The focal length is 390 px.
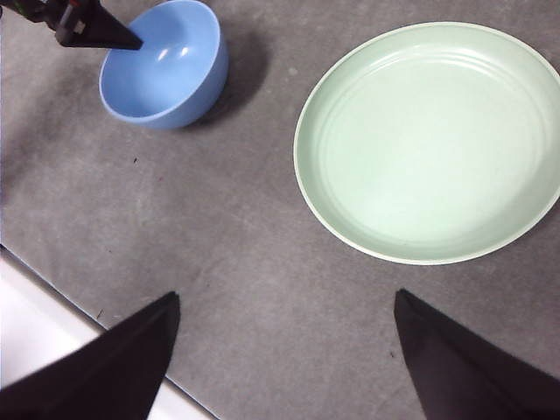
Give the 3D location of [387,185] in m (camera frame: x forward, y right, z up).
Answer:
(0.320, 0.081, 0.019)

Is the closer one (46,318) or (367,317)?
(367,317)

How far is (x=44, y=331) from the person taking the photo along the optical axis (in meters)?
0.386

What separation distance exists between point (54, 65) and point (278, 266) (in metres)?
0.424

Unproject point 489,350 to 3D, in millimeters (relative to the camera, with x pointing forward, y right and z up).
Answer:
(85, 43, -30)

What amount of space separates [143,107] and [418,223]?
289 mm

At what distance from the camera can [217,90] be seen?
369 mm

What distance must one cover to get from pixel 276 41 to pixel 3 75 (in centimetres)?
41.2

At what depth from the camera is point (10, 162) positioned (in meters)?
0.486

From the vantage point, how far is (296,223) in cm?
33.6

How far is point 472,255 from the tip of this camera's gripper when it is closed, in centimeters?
18.5

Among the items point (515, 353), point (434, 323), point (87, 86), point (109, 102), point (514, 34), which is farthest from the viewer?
point (87, 86)

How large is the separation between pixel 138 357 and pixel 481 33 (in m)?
0.334

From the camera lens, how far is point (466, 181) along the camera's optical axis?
0.299 metres

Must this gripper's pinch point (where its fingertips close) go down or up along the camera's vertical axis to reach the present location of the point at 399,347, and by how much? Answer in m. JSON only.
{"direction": "down", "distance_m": 0.069}

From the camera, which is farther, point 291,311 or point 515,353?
point 291,311

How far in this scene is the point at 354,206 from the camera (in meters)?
0.324

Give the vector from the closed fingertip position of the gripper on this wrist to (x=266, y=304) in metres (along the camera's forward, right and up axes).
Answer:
(0.199, -0.018, -0.049)

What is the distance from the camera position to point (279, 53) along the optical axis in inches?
15.71

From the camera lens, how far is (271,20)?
0.416m

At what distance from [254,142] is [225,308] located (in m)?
0.155

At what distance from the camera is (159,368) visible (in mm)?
107

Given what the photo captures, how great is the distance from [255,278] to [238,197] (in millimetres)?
78

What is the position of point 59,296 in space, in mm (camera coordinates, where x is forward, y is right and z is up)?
(397, -228, -88)

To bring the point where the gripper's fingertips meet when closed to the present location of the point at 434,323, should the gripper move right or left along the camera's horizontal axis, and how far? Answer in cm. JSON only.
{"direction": "right", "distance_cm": 3.5}

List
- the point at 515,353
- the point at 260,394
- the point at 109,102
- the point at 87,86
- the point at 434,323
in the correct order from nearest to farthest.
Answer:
1. the point at 434,323
2. the point at 515,353
3. the point at 260,394
4. the point at 109,102
5. the point at 87,86

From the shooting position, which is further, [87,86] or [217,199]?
[87,86]
